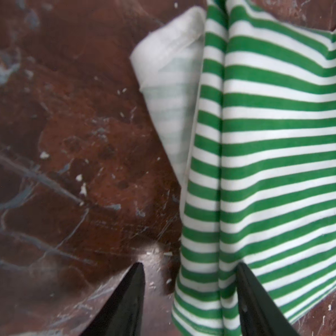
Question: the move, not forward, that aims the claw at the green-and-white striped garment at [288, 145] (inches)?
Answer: 2.0 inches right and 2.1 inches up to line up with the green-and-white striped garment at [288, 145].

